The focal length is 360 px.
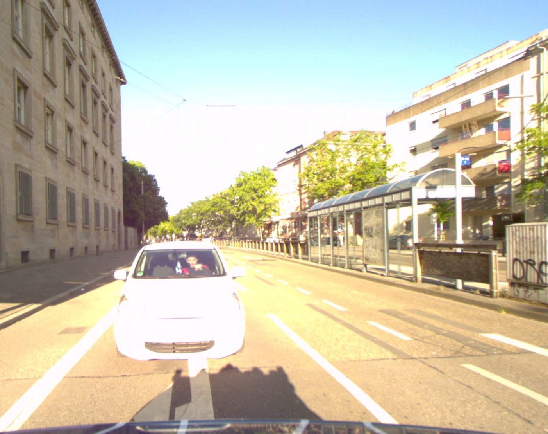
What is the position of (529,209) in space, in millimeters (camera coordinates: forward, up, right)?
(35214, 344, 19699)

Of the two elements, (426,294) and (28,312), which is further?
(426,294)

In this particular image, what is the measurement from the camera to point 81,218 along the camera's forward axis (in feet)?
73.1

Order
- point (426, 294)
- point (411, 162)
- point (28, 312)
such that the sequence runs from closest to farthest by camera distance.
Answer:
point (28, 312), point (426, 294), point (411, 162)

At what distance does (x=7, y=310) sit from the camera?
266 inches

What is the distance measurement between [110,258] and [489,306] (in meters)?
22.8

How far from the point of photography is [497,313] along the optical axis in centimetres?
754

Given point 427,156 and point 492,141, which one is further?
point 427,156

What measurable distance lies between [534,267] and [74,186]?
22.1m

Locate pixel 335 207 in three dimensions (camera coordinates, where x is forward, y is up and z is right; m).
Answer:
(15.50, 0.32, 2.21)

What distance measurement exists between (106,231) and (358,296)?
26.2m

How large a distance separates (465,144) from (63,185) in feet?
115

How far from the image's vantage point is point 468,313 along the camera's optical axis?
796cm

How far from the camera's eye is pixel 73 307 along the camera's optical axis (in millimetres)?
7893

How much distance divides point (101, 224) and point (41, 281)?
18.0 metres

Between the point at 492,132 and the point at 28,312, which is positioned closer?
the point at 28,312

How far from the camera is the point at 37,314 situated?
685 centimetres

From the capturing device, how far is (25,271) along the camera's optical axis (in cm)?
1362

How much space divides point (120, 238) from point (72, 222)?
17700 millimetres

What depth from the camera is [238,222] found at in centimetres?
7817

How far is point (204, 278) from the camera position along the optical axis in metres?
5.79

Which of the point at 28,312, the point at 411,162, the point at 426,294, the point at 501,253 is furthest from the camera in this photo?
the point at 411,162

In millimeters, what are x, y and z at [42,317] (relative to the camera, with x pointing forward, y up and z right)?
(6827, -2235, -5168)
